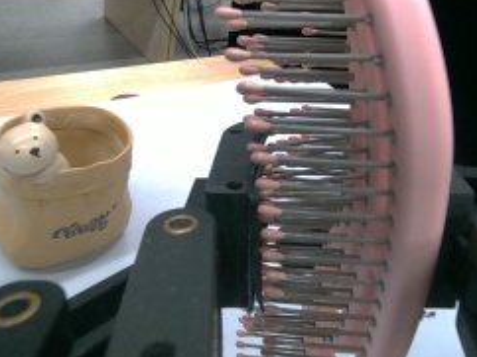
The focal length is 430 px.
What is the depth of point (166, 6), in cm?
160.5
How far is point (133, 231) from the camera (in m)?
0.31
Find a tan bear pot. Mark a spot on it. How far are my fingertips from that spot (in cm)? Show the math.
Where the fingertips would meet: at (311, 160), depth ≈ 11.4 cm
Tan bear pot: at (58, 215), depth ≈ 24.5 cm
Forward = object depth - fingertip depth = 24.5 - 11.4 = 13.1 cm
Right of the fingertips ≈ -13.4 cm
Down from the fingertips ≈ 4.1 cm
Total distance = √(forward² + right² + down²) = √(13.1² + (-13.4)² + 4.1²) = 19.2 cm
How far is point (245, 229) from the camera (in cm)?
8.3
